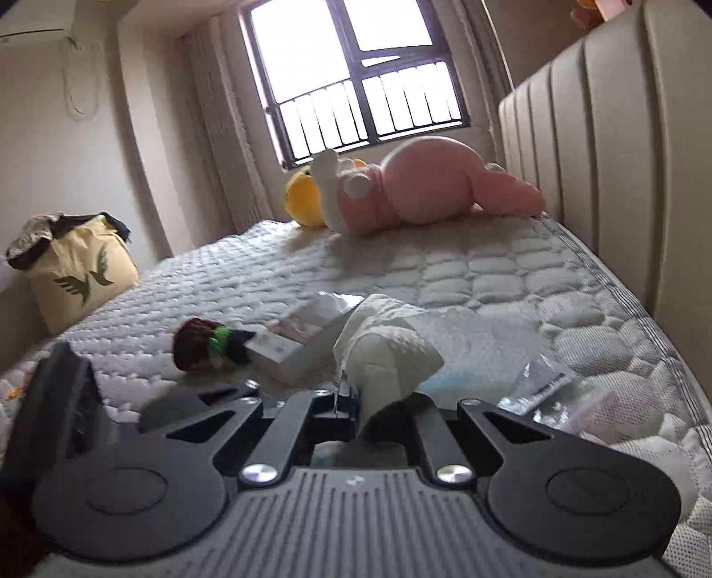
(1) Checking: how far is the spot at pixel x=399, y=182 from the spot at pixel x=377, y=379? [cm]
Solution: 64.7
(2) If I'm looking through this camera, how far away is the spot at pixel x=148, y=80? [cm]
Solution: 158.0
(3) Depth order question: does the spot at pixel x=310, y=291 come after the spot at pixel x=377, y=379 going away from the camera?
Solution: yes
